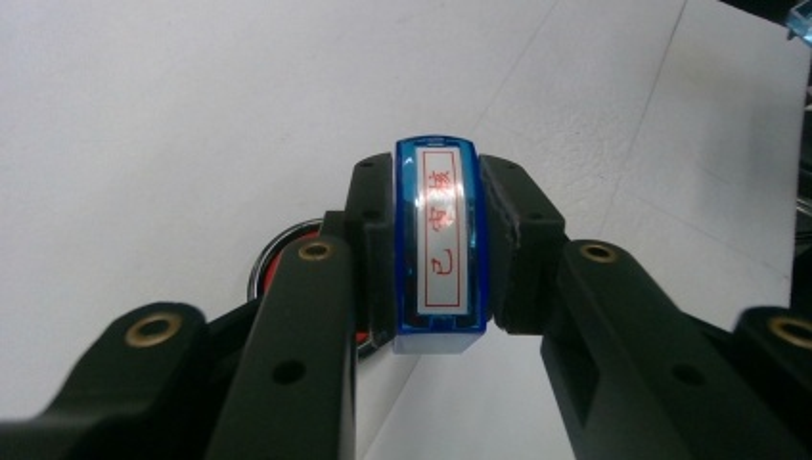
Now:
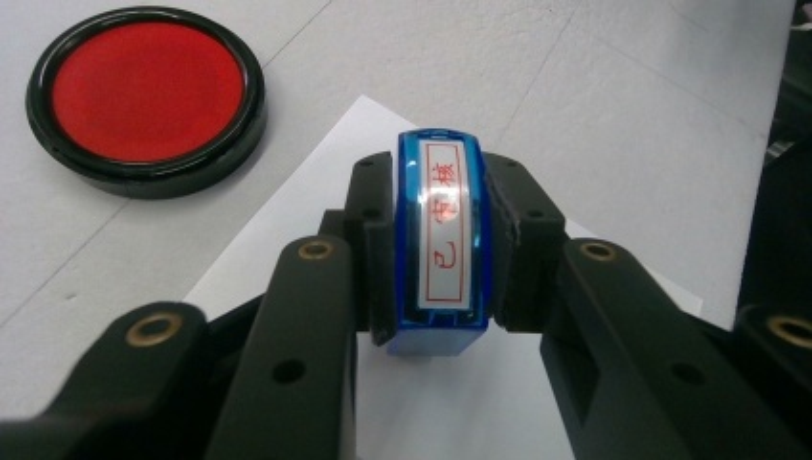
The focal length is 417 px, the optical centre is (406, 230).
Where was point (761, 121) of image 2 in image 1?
[782, 263]
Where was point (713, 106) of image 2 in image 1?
[741, 252]
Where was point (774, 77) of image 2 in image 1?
[789, 221]
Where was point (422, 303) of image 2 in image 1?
moved
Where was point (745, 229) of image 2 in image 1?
hidden
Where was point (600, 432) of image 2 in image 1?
on the gripper
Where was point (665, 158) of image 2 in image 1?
[707, 304]
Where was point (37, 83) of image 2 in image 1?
[254, 289]
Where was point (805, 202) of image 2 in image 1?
out of view
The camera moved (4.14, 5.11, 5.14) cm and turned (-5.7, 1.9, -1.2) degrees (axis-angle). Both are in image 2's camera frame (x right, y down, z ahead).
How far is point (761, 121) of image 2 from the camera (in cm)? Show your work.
In image 1: (782, 263)
Lens distortion: small
With the camera's turn undone = (782, 263) rotated by (5.7, -1.9, 1.2) degrees = (756, 229)
Shift in y = 229 - 121 = 108 px
Pixels from centre = 229 - 230 = -1 px
Depth = (focal length * move down - pixels from centre * move ahead) / shift = (417 * 5.11 - (-1) * 5.14) / 108 = (2130.87 - (-5.14)) / 108 = 2136.01 / 108 = 19.8 cm
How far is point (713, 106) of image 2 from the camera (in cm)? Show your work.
In image 1: (741, 252)
Lens distortion: small
With the camera's turn undone = (741, 252) rotated by (5.7, -1.9, 1.2) degrees = (718, 217)
Shift in y = 217 - 106 = 111 px
Pixels from centre = 217 - 230 = -13 px
Depth = (focal length * move down - pixels from centre * move ahead) / shift = (417 * 5.11 - (-13) * 5.14) / 111 = (2130.87 - (-66.82)) / 111 = 2197.69 / 111 = 19.8 cm
